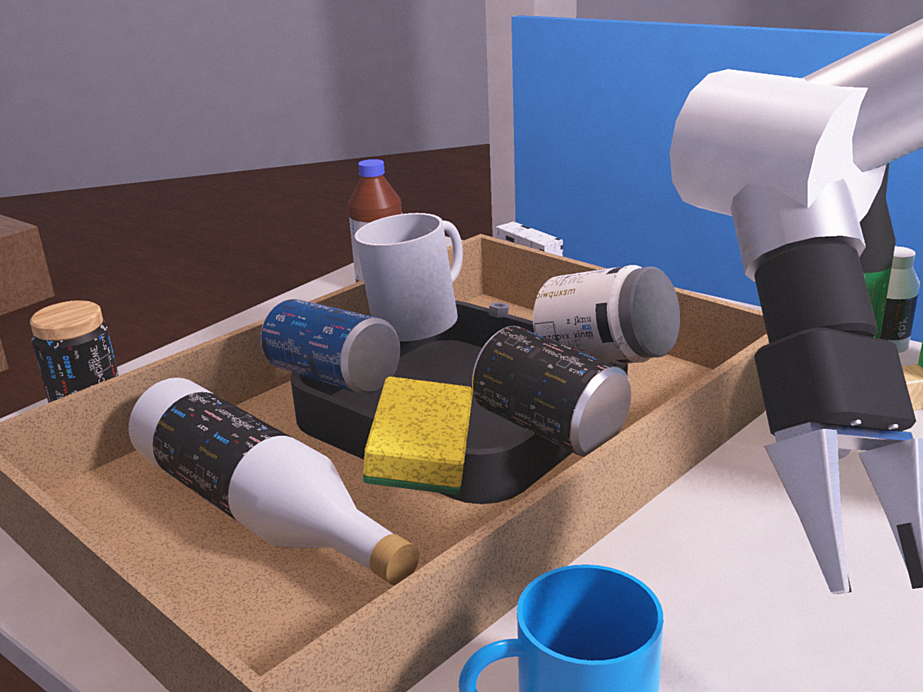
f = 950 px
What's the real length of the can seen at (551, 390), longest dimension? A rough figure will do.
Around 13cm
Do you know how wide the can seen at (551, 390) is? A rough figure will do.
Around 7cm
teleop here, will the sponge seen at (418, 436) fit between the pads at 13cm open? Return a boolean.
True
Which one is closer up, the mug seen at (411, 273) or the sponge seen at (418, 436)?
The sponge
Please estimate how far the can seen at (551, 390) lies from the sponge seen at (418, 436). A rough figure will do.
Around 11cm
